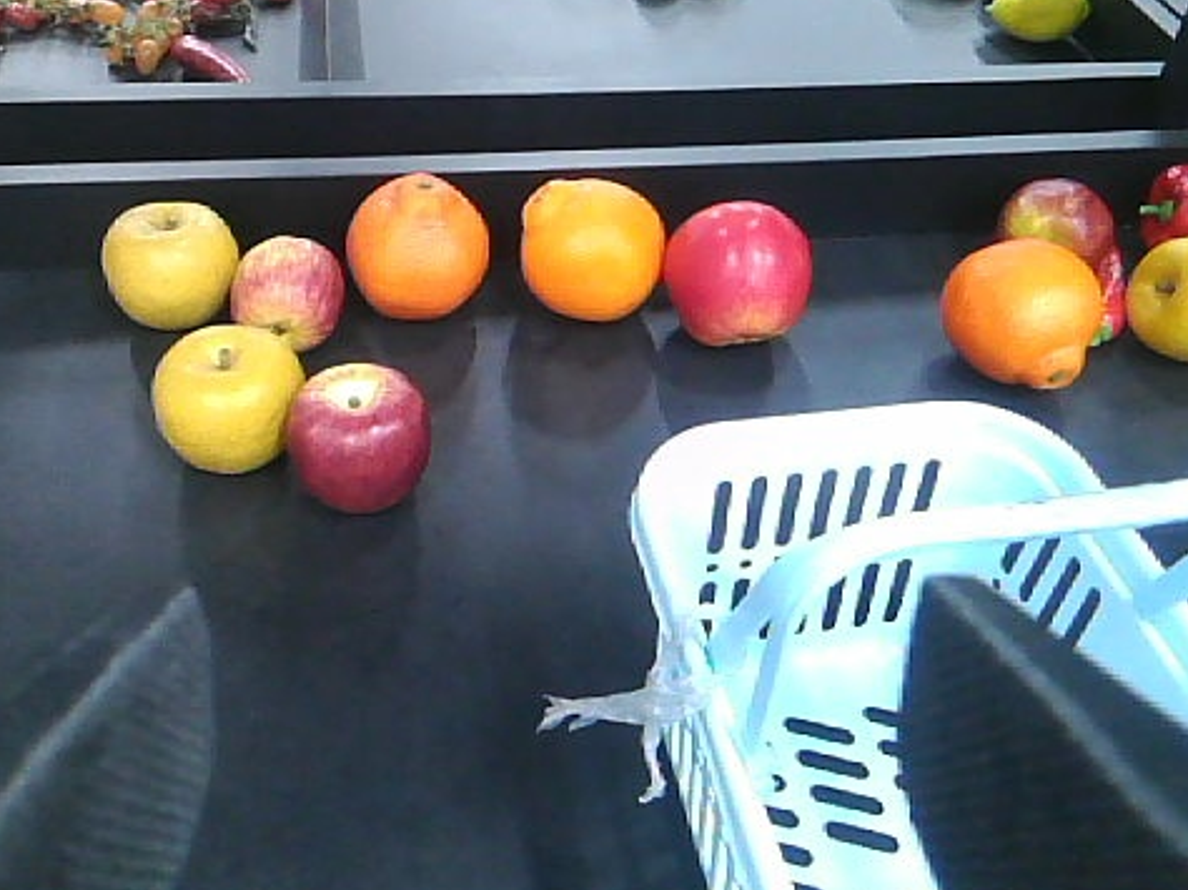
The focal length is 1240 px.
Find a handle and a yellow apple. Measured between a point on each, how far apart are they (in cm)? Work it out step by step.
Handle: pixel (956, 537), depth ≈ 36.7 cm
Yellow apple: pixel (171, 254), depth ≈ 74.8 cm
Offset across the image ≈ 37.0 cm
Depth offset = 74.8 - 36.7 = 38.1 cm
Distance = √(offset across the image² + depth offset²) = √(37.0² + 38.1²) = 53.1 cm
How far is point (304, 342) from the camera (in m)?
0.756
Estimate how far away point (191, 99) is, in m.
0.880
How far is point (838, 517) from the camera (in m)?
0.571
